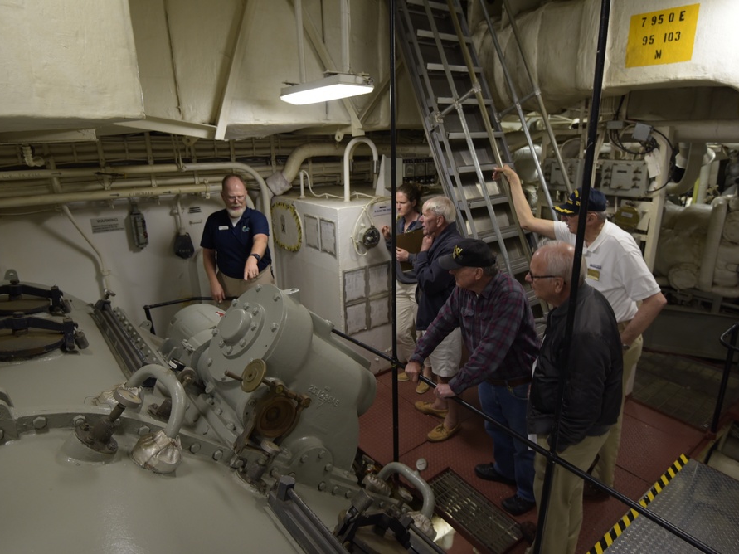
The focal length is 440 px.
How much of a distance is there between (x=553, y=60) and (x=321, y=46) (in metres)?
2.03

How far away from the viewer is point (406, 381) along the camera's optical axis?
15.3 feet

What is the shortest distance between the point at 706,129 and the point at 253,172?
4.08 metres

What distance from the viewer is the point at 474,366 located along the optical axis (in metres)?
2.47

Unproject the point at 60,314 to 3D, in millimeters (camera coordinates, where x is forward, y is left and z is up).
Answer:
(2703, 1896, -231)

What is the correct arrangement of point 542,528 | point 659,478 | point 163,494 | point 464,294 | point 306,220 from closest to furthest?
point 163,494, point 542,528, point 464,294, point 659,478, point 306,220

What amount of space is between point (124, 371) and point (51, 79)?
1446 millimetres

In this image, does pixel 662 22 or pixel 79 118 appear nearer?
pixel 79 118

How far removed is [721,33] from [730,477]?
2.97m

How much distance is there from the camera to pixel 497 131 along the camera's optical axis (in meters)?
4.07

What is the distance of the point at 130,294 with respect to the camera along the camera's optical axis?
4577 mm

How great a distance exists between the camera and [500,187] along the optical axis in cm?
408

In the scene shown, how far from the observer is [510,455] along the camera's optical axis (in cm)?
318

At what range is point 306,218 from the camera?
4.64 m

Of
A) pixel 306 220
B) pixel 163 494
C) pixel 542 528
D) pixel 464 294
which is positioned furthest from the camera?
pixel 306 220

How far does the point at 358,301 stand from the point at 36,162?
304 centimetres

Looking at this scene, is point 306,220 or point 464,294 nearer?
point 464,294

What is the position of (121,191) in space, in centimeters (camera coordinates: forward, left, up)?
(409, 229, 79)

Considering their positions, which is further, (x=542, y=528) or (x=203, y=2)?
(x=203, y=2)

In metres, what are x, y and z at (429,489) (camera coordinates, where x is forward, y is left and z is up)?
(2.31, -0.31, -1.10)

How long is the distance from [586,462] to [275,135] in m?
4.34

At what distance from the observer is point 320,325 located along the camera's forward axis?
2.28m

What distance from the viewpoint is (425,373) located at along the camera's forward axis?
426 cm
